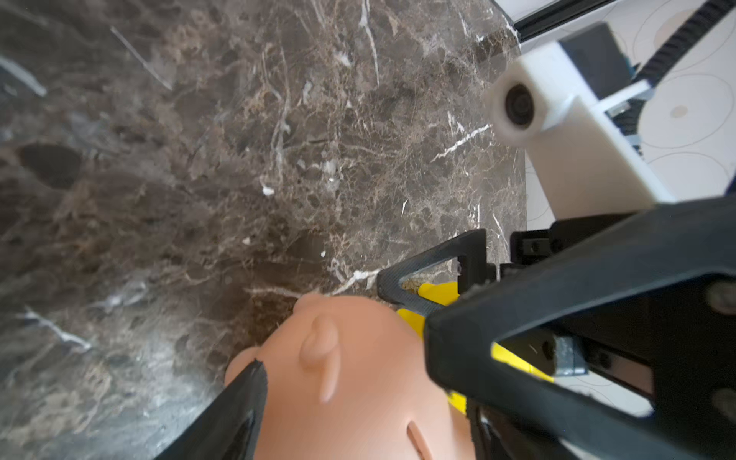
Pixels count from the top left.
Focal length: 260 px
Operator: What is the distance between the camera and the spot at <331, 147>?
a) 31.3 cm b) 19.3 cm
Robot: b)
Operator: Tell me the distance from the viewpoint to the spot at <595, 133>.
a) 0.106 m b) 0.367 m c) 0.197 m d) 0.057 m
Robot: a)
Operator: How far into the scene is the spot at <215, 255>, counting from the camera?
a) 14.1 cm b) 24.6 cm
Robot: a)
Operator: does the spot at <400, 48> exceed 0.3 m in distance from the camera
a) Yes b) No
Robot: b)
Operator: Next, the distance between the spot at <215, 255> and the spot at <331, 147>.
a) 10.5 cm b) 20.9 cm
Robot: a)
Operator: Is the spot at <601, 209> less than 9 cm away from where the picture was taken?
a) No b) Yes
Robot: a)
